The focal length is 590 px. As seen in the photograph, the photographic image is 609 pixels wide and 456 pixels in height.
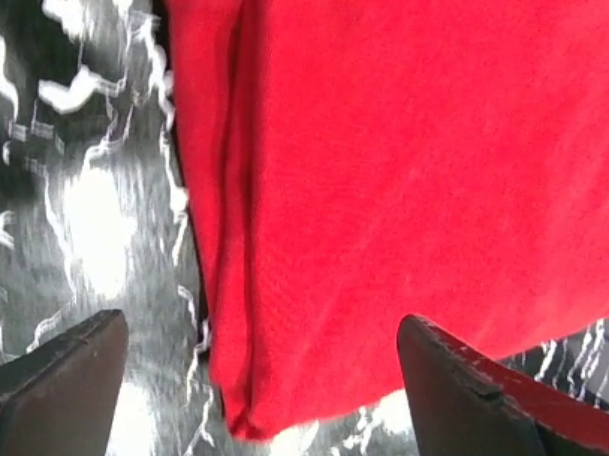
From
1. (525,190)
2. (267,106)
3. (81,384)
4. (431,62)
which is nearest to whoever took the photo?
(81,384)

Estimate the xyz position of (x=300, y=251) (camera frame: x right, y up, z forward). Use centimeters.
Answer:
(-0.2, -0.8, 20.2)

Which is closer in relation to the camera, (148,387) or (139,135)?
(139,135)

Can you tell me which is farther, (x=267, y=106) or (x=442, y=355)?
(x=267, y=106)

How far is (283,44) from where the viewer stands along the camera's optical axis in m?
0.168

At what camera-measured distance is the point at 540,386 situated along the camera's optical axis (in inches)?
3.95

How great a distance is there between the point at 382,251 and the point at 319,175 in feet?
0.144

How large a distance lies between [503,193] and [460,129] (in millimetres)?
41

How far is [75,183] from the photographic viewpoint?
17.5 cm

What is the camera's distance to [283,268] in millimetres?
201

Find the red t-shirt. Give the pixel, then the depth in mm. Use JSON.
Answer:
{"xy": [431, 144], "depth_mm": 210}

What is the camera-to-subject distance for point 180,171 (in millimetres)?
193

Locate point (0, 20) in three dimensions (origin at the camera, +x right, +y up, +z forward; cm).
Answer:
(-7.9, 5.4, 14.8)

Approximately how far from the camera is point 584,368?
425 millimetres

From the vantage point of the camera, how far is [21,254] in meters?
0.175

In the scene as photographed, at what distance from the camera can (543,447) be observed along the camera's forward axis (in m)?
0.075

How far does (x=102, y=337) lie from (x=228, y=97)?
8.4 cm

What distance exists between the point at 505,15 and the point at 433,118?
0.132 ft
